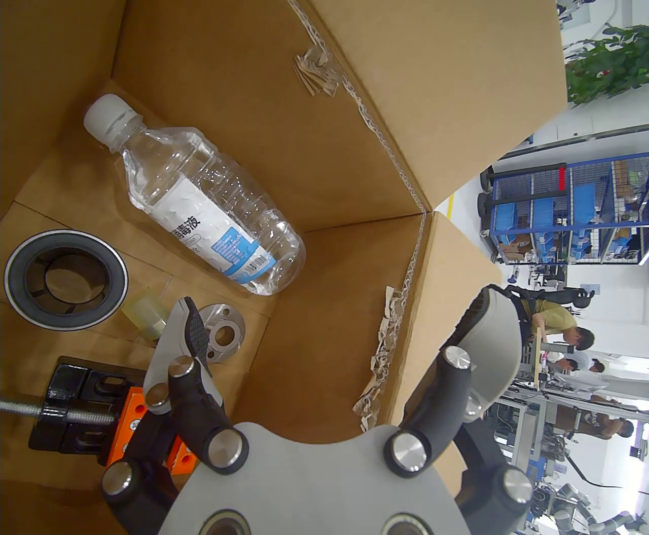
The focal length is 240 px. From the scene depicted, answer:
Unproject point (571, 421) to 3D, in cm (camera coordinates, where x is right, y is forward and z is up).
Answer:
(287.4, 256.3, -160.6)

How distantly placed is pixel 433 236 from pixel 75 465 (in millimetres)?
311

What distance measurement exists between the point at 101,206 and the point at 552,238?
166.25 inches

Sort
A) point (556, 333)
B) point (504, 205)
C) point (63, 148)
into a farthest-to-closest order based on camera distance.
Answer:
point (504, 205) > point (556, 333) > point (63, 148)

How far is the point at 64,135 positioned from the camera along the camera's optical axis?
164 millimetres

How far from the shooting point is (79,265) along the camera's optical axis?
6.89 inches

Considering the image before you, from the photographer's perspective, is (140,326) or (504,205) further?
(504,205)

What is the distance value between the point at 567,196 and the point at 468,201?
1.096m

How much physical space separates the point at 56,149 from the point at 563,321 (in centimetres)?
342.2

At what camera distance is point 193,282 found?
23.2 centimetres

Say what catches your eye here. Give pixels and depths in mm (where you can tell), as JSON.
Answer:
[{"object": "small pale cylinder", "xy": [147, 309], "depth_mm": 194}, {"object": "metal flange", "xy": [221, 331], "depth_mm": 243}, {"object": "open cardboard box", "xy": [228, 76]}, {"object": "black-and-orange clamp", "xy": [86, 400], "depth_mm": 168}, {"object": "clear plastic bottle", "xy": [203, 202]}, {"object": "dark ring", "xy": [66, 279]}]

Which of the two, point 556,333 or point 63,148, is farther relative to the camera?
point 556,333

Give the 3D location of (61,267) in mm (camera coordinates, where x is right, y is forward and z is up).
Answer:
(-180, 169, 7)

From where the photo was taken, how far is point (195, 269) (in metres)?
0.233

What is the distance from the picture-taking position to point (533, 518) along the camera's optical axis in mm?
2366

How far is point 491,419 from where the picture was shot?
301.7cm

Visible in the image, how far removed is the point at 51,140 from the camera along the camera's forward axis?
0.523 feet

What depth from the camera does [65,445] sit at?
0.155 metres
